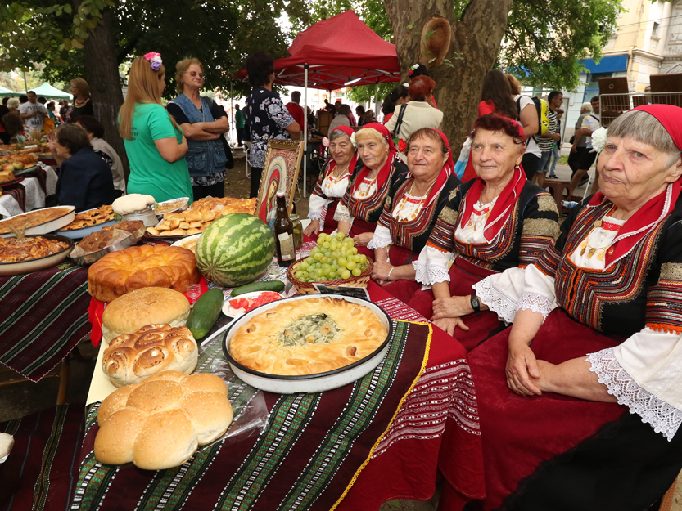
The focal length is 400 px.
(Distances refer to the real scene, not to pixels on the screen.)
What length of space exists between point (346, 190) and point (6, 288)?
2.70 meters

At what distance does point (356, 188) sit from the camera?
370 centimetres

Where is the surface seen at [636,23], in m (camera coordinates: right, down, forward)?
(18.64, -14.73, 26.85)

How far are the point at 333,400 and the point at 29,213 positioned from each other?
310cm

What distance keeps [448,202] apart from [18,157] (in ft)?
19.8

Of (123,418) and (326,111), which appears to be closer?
(123,418)

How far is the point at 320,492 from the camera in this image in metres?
1.48

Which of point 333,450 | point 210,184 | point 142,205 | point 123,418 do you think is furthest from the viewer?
point 210,184

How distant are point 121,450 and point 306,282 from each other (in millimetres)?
1218

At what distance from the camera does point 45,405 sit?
11.0 feet

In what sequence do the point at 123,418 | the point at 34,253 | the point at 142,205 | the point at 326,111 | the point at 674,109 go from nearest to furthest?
1. the point at 123,418
2. the point at 674,109
3. the point at 34,253
4. the point at 142,205
5. the point at 326,111

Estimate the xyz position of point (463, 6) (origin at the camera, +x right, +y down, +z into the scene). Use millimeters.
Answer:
(4010, -8231, 13593)

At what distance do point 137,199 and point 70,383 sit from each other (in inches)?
76.1

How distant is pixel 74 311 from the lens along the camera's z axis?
2450 millimetres

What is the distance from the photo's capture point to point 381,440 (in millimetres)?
1618

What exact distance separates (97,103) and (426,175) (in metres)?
8.04

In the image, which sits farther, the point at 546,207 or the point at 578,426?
the point at 546,207

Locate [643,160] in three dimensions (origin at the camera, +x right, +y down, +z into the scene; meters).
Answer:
(1.25, -0.39, 1.76)

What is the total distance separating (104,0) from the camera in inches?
240

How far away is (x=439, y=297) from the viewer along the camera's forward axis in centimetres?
265

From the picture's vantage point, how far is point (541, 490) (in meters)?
1.83

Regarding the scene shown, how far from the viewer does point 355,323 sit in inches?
64.2

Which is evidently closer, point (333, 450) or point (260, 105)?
point (333, 450)
